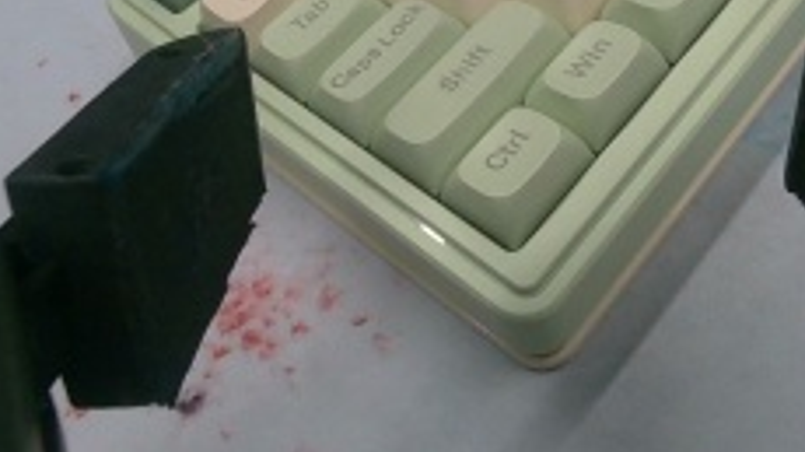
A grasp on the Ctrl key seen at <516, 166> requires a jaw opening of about 2.1 centimeters.
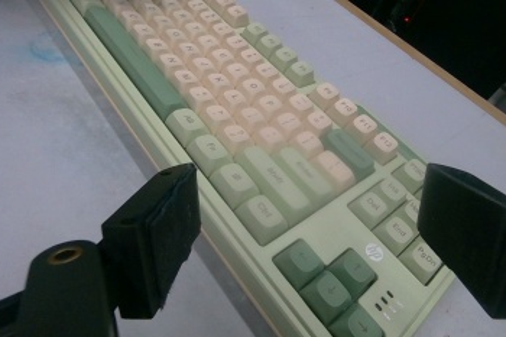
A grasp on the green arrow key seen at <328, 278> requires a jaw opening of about 1.7 centimeters.
